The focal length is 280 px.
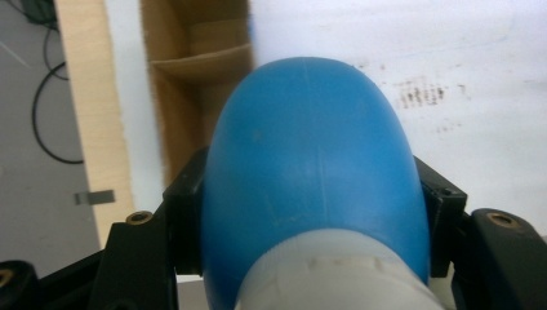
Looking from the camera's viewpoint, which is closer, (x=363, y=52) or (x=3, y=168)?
(x=363, y=52)

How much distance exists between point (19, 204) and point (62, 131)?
1.175 feet

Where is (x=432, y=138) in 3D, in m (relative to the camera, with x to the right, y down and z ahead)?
(0.241, -0.025, 0.422)

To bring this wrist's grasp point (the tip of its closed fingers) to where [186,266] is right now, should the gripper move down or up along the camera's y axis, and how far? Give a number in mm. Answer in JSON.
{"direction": "down", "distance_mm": 24}

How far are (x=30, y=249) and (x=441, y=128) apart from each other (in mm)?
1529

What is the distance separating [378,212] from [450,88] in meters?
0.439

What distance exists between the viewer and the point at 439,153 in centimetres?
42.4

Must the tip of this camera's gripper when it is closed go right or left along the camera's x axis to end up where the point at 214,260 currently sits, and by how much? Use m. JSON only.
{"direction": "left", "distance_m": 0.025}

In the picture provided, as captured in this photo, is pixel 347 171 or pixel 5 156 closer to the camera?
pixel 347 171

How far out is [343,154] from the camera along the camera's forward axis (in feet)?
0.235

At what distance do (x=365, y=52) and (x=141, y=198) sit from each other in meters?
0.413

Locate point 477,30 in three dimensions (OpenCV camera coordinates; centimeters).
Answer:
(30.3, -18.5, 41.2)

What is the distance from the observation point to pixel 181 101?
33.2 centimetres

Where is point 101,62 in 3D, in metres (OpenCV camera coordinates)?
(-0.272, -0.146, 0.438)

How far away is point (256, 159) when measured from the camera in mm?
73

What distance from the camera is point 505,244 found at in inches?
2.45

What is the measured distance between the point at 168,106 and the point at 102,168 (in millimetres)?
243

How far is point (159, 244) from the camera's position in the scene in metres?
0.063

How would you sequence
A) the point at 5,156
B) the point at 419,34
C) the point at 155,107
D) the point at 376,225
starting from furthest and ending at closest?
the point at 5,156
the point at 419,34
the point at 155,107
the point at 376,225

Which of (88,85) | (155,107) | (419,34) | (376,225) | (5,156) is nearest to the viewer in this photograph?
(376,225)

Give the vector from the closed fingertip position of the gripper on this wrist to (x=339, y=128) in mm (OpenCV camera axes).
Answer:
(8, -15, -39)

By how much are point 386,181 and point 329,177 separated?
0.015 meters

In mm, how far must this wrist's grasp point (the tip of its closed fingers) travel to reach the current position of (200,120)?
322

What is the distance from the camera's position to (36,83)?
111.3cm

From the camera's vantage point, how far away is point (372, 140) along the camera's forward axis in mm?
75

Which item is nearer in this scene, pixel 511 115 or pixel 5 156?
pixel 511 115

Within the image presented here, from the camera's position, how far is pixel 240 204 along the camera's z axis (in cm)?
7.1
